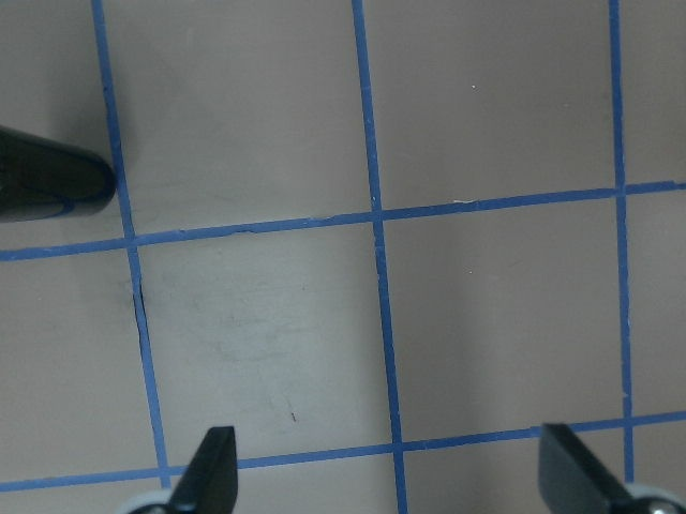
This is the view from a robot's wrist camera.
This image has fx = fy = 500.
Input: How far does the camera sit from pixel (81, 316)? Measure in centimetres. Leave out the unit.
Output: 48.7
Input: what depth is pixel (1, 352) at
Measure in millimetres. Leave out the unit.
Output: 489
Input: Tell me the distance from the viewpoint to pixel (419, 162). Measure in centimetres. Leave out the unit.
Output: 47.9
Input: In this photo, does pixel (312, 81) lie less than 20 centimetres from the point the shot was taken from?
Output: no
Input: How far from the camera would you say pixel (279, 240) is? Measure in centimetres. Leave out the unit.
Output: 48.4
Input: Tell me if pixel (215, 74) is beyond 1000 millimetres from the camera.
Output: no
